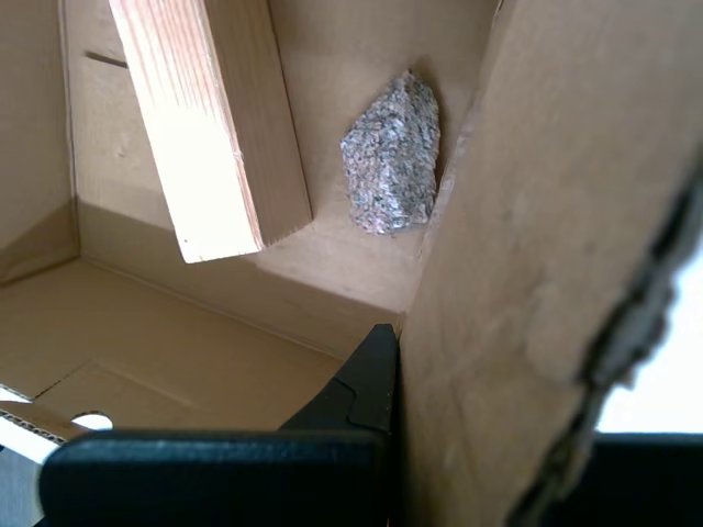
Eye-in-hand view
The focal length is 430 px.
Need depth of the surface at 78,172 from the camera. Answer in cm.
25.5

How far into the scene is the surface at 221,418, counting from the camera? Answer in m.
0.193

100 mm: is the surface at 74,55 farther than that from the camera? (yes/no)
yes

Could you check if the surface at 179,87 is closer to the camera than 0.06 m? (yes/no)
no

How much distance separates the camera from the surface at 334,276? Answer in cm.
22.5

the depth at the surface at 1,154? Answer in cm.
22.0

